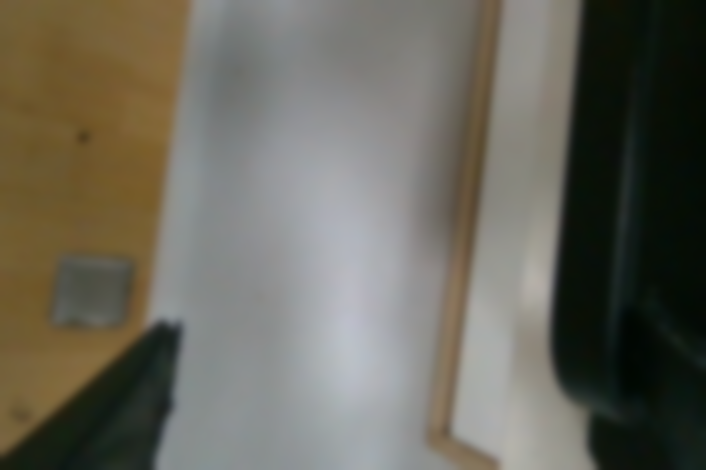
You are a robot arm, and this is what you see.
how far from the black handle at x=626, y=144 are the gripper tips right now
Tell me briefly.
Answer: Looks like 56 mm.
